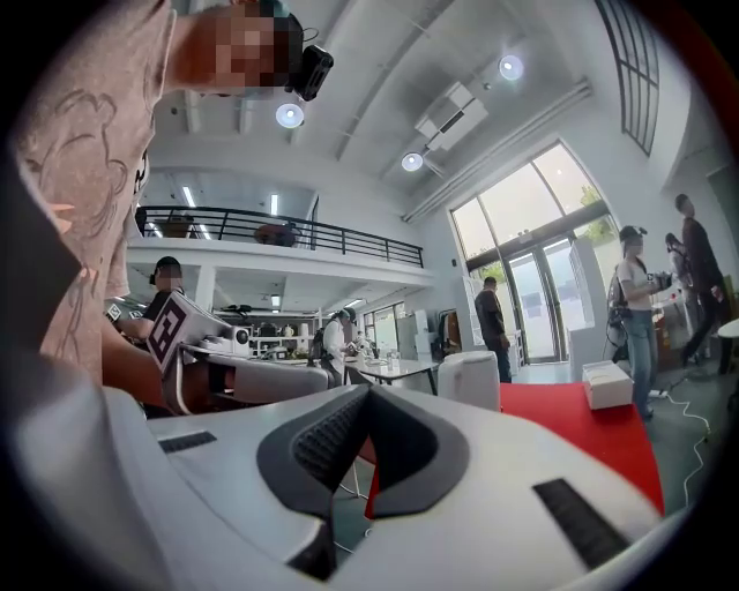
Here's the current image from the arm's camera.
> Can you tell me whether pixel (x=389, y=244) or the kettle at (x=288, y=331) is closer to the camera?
kettle at (x=288, y=331)
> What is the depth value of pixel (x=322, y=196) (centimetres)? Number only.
366.1
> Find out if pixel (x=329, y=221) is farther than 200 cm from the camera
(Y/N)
Y.
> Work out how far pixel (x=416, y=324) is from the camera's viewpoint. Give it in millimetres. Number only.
4277
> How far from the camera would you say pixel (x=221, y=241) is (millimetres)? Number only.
2394
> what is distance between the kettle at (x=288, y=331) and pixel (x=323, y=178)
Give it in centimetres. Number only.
359.9
